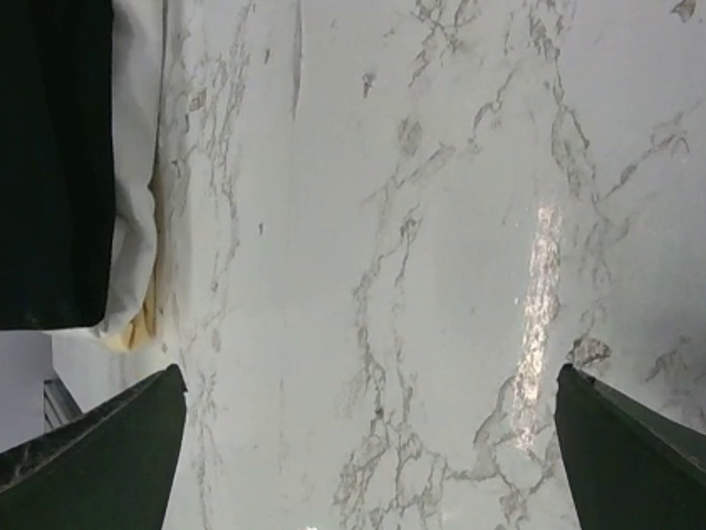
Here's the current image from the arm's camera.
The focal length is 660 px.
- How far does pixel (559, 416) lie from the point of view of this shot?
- Roughly 144 mm
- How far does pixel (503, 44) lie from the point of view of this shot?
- Roughly 186 mm
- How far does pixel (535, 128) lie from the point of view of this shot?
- Roughly 177 mm
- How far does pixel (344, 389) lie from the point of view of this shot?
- Roughly 259 mm
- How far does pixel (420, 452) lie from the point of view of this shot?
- Roughly 222 mm
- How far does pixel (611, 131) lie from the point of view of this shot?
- Roughly 158 mm
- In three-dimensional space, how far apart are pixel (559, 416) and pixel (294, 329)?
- Roughly 165 mm
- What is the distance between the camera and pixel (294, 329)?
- Roughly 292 mm
